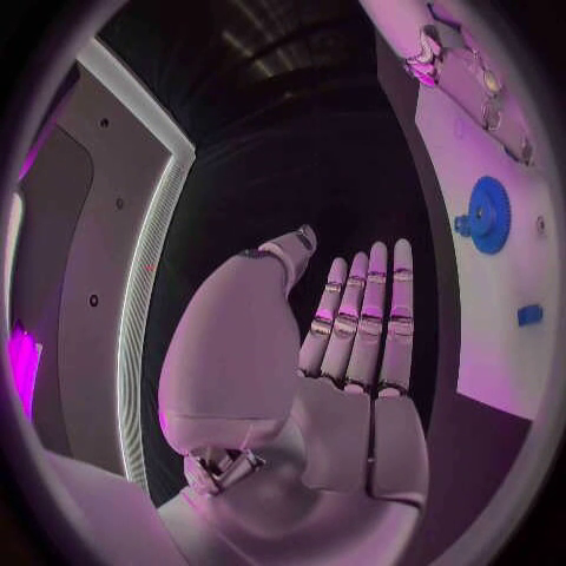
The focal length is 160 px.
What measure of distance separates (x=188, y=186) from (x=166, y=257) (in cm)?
56.4

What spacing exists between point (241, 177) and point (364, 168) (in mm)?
739

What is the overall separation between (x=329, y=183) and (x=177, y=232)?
1.121 m

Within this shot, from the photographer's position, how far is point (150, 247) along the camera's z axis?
1.032 metres

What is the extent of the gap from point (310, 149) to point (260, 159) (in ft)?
1.098

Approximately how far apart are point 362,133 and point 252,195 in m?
0.686

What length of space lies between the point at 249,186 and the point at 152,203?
94.1 centimetres

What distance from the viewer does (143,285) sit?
3.210ft

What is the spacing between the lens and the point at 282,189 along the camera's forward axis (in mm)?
790

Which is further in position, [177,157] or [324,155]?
[177,157]

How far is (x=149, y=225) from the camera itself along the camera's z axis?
1026 mm

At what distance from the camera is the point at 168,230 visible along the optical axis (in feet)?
3.766

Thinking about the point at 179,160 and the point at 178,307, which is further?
the point at 179,160

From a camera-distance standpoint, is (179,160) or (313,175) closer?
(313,175)

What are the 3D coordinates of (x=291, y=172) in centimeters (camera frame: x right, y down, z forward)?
(3.8, -47.3, 79.5)

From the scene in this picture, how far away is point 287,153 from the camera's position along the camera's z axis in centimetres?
84.7

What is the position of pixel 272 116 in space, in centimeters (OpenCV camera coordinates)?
(-9.4, -105.4, 101.7)

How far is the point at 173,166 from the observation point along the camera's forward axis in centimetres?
117.1

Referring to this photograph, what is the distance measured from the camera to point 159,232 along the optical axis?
43.00 inches

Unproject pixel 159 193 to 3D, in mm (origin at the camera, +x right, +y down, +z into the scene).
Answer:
(-1110, -625, 1087)

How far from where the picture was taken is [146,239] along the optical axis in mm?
1011
